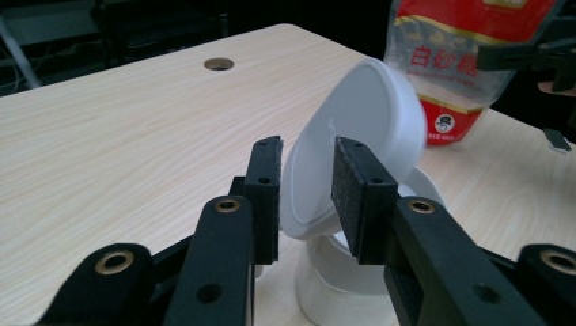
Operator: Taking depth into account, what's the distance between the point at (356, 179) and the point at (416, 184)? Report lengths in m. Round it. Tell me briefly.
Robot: The real-world distance between the point at (356, 179) and the point at (416, 184) is approximately 0.12 meters.
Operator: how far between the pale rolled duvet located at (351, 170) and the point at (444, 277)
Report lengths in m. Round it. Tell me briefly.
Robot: This photo doesn't show any pale rolled duvet.
